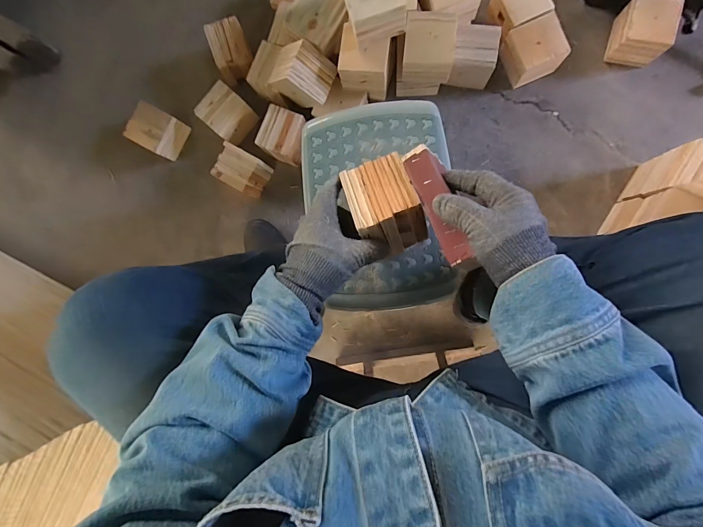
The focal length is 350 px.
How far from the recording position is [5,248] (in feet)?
3.153

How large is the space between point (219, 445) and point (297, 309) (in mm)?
134

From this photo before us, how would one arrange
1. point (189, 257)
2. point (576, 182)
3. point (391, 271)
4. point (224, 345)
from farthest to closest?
point (189, 257)
point (576, 182)
point (391, 271)
point (224, 345)

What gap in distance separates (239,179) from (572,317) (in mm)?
685

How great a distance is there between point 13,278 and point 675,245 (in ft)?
3.737

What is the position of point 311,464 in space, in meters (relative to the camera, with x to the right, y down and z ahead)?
(-0.029, 0.144, 0.250)

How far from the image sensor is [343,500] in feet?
0.692

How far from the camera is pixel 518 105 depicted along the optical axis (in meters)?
0.780

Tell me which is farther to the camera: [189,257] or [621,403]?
[189,257]

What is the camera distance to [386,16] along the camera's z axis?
1.972 ft

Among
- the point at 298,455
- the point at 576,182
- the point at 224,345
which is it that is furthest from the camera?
the point at 576,182

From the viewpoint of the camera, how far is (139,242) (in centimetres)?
89.2

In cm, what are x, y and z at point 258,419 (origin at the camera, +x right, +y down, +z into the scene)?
(-8.2, 13.9, 31.0)

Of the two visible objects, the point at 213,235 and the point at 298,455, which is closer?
the point at 298,455

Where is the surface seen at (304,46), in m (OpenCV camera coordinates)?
(-0.091, -0.417, 0.675)

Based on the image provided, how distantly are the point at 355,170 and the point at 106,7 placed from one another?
1.015 m

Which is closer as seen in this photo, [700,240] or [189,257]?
[700,240]

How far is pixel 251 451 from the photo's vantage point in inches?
12.21

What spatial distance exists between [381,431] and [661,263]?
1.043 feet

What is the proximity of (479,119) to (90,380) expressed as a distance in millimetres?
829

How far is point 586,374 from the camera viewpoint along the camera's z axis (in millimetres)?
289

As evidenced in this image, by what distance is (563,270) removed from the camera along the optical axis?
311 mm

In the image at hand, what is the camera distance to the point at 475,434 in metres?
0.248
